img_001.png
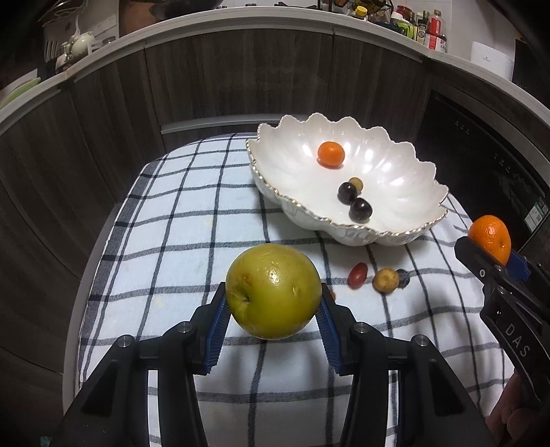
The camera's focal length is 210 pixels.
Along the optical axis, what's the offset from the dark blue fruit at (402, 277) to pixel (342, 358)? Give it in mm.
Around -132 millimetres.
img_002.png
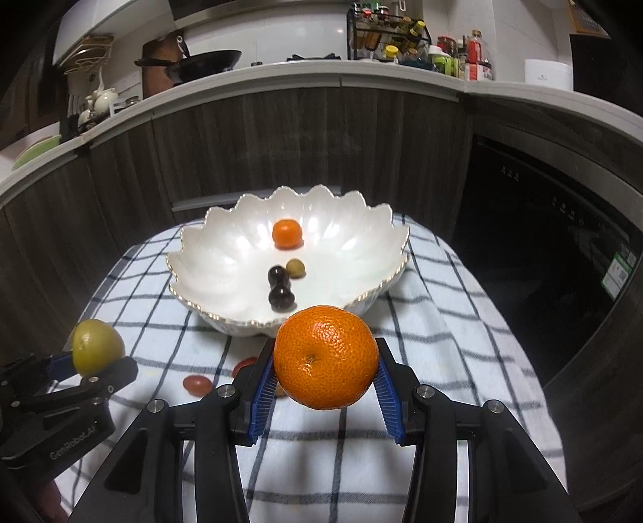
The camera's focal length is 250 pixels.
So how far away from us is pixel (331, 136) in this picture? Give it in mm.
Around 619 millimetres.
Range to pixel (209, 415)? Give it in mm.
Around 59 millimetres.
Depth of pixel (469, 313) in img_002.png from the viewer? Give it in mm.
Around 245 millimetres.
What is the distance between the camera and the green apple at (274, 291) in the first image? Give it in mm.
Around 81 millimetres.
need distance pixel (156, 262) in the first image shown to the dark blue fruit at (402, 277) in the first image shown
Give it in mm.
Around 271 millimetres.
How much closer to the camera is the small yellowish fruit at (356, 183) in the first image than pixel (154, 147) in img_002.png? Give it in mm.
305 millimetres.
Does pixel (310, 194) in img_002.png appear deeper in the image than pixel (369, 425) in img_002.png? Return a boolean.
True
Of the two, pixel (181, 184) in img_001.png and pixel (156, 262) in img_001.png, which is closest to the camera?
Pixel (156, 262) in img_001.png.
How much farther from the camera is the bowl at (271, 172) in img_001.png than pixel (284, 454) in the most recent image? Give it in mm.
127 millimetres.
